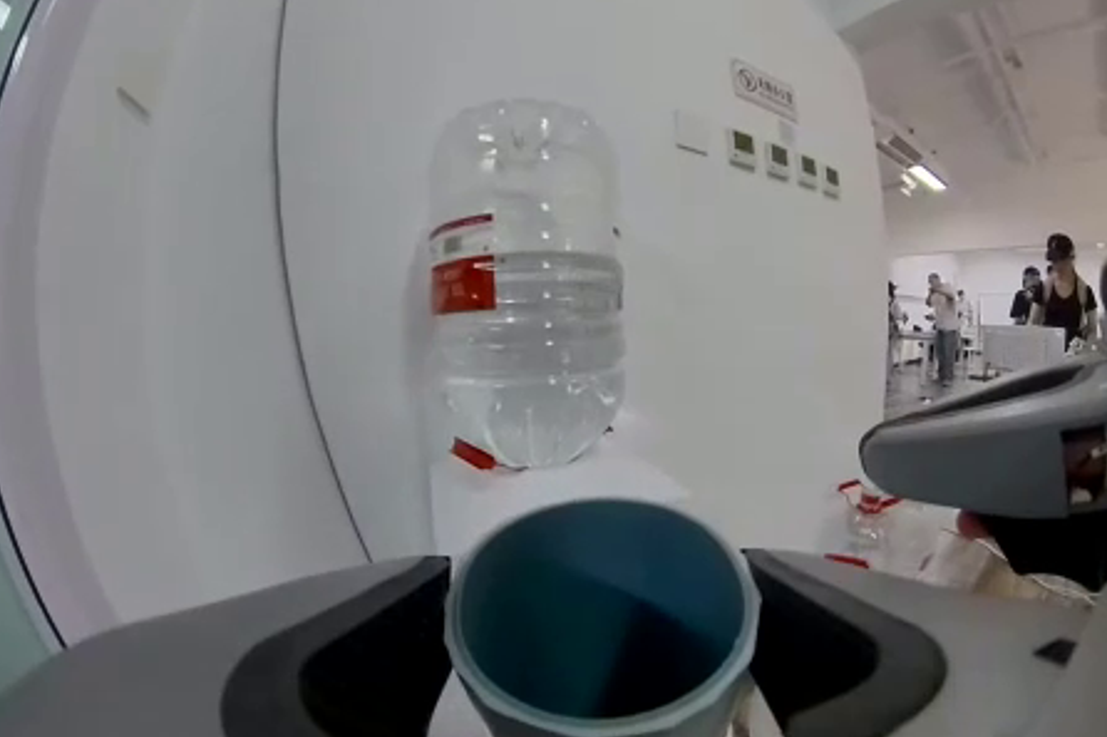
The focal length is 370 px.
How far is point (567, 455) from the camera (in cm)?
47.7
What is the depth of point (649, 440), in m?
0.78
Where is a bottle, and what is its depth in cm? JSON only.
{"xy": [527, 279], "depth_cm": 38.9}
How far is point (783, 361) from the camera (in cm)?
95.5
